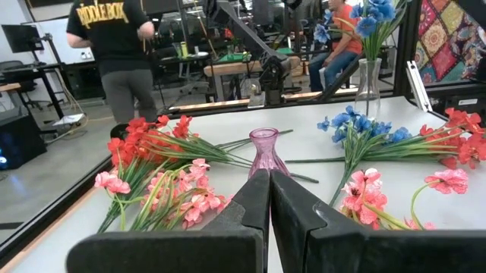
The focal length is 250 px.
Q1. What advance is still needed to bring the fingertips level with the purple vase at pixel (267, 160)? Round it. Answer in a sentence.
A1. To be level with the purple vase at pixel (267, 160), the gripper must still advance 0.19 m.

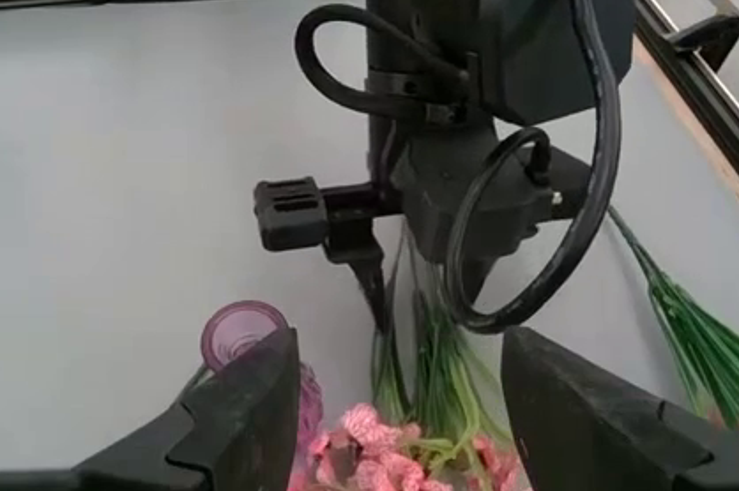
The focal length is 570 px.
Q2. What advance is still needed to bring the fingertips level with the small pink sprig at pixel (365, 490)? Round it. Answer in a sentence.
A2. To be level with the small pink sprig at pixel (365, 490), the gripper must still advance 0.13 m.

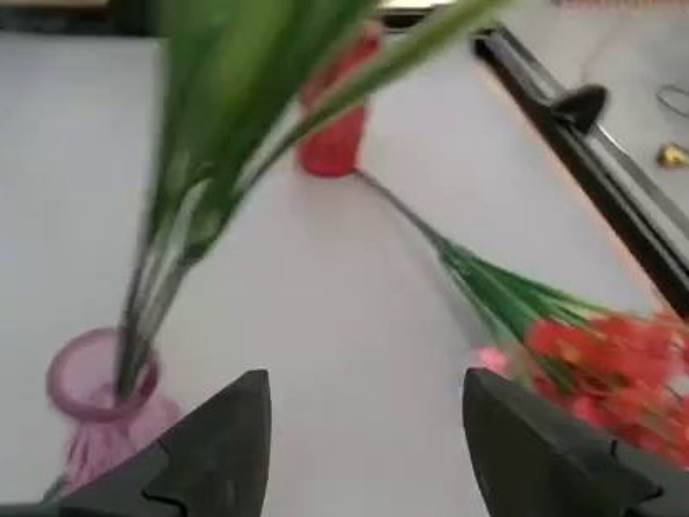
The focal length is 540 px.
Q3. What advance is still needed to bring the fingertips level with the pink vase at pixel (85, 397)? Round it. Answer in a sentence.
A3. To be level with the pink vase at pixel (85, 397), the gripper must still advance 0.06 m.

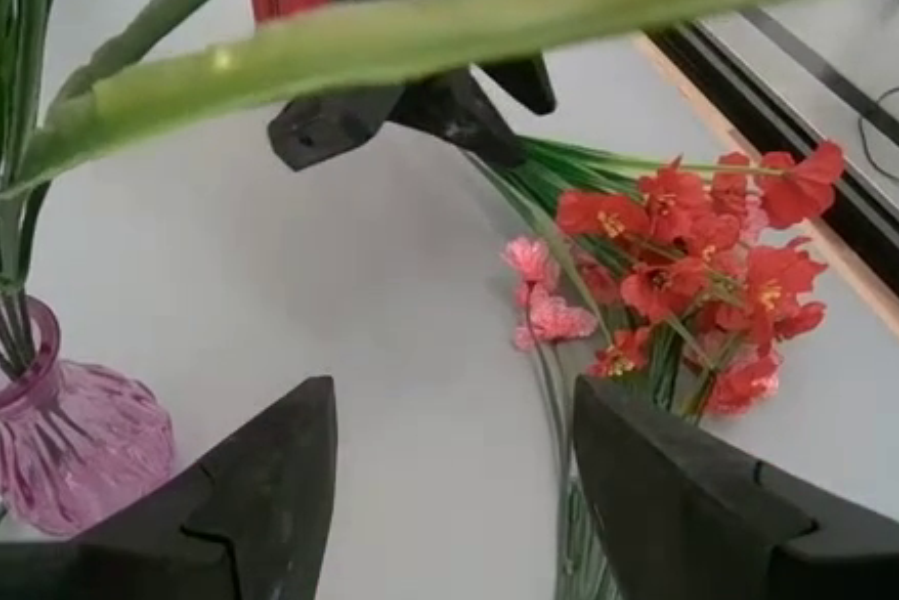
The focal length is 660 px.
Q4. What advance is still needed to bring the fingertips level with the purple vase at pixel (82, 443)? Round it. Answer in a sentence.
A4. To be level with the purple vase at pixel (82, 443), the gripper must still advance 0.08 m.

